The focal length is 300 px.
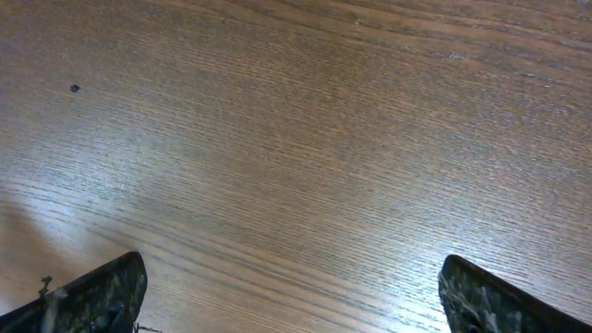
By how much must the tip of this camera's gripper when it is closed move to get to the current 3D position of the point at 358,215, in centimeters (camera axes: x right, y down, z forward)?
(3.7, -0.6, 7.6)

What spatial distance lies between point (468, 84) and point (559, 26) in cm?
3.9

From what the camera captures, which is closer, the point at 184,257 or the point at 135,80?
the point at 135,80

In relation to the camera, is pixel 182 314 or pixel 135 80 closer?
pixel 135 80

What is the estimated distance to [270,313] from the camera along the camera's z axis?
20.6 cm

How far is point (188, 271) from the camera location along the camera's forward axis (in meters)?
0.21

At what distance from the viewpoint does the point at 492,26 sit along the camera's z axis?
0.426 ft

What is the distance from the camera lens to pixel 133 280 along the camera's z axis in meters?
0.09

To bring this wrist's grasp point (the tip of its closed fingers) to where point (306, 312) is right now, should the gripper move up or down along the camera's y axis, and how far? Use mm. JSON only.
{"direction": "down", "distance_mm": 63}

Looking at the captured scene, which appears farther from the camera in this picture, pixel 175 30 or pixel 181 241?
pixel 181 241

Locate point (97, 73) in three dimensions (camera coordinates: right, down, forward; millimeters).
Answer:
(-115, -54, 174)

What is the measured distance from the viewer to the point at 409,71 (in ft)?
0.47

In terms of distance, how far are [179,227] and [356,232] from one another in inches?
4.49

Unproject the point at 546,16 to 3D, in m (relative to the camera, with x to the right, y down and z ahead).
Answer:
(0.106, -0.062, 0.125)

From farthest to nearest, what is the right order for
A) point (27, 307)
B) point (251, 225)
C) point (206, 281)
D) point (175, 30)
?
1. point (206, 281)
2. point (251, 225)
3. point (175, 30)
4. point (27, 307)

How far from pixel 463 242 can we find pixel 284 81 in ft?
0.43

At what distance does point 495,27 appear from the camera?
130mm

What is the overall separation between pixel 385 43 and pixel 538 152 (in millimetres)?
90

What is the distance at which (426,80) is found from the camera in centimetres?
14.2

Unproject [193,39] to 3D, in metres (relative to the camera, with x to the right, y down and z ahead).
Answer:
(-0.052, -0.066, 0.157)

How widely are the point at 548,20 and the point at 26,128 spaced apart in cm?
29.5

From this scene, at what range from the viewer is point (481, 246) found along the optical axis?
162 mm

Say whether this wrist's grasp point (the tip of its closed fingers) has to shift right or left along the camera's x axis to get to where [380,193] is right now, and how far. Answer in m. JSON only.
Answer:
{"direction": "right", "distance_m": 0.048}

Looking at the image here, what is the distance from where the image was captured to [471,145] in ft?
0.48

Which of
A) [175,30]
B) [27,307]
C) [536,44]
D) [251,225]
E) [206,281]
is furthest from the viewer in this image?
[206,281]

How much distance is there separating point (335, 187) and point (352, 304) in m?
0.08

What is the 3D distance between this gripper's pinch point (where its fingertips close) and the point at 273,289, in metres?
0.12
